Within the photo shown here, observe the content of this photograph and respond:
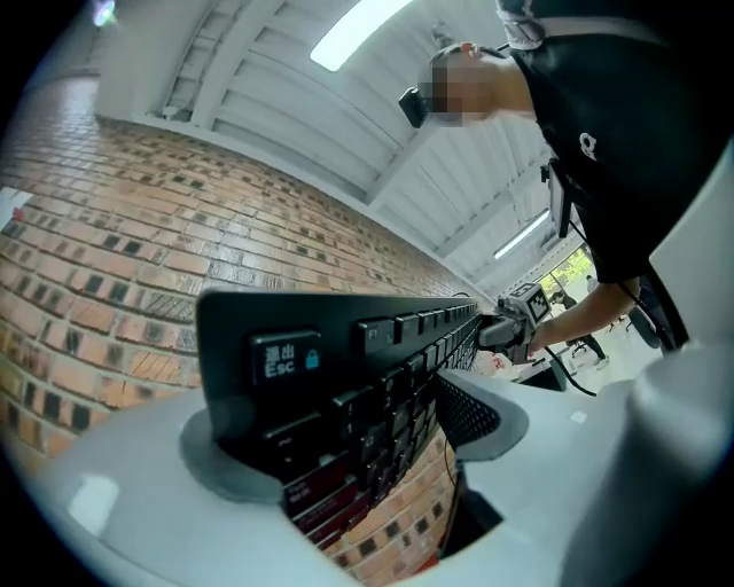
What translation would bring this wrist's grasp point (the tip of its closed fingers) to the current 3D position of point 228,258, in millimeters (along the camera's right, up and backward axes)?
(-372, 135, -279)

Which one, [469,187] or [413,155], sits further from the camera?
[469,187]

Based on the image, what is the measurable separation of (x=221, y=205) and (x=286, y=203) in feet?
0.994

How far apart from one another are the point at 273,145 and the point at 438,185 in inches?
65.32

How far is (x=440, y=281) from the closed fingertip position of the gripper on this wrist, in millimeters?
1666

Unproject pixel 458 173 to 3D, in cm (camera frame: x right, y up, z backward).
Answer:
(102.5, 128.8, -159.2)

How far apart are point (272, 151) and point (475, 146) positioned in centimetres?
195.6

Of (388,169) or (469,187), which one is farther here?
(469,187)

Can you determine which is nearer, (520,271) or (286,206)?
(286,206)

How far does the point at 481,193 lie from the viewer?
6.111ft

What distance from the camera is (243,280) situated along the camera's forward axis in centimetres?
38.7

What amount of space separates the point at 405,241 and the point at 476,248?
6.571 ft

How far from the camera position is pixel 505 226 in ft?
8.077

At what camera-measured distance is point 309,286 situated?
52.3cm

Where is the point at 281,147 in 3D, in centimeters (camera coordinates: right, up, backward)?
(-65.9, 111.1, -105.4)

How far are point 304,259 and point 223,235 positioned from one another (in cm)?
26.8

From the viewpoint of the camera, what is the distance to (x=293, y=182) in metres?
0.880

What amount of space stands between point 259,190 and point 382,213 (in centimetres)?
141.9

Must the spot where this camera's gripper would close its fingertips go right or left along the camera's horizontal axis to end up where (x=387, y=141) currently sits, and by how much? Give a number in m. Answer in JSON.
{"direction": "right", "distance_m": 0.174}

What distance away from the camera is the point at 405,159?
1298 millimetres

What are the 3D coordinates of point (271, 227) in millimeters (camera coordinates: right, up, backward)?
(-339, 221, -559)

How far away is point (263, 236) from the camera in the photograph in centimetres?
51.2

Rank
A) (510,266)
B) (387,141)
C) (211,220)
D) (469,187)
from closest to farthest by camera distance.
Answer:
(211,220) < (387,141) < (469,187) < (510,266)

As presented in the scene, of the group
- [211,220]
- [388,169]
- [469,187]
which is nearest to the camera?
[211,220]

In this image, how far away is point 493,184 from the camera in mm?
1764

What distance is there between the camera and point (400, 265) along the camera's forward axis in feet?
3.694
